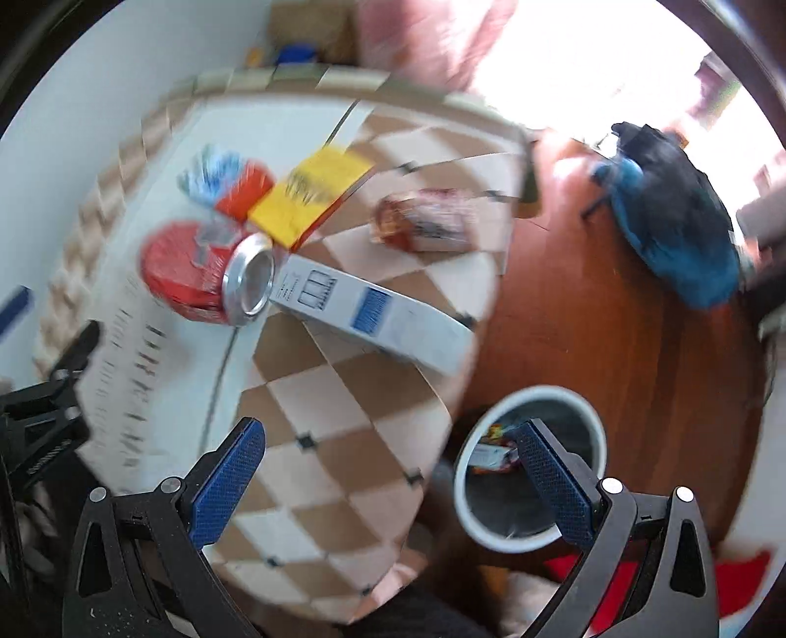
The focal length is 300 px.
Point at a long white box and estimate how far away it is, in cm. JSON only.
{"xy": [373, 306], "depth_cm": 18.0}
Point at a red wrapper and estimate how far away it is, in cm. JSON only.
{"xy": [177, 270], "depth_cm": 16.3}
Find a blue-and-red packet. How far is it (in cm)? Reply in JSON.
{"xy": [226, 184], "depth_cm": 19.9}
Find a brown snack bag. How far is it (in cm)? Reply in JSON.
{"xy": [425, 221], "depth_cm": 20.4}
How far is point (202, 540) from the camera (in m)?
0.053
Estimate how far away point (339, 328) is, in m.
0.179
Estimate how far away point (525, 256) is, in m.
0.679
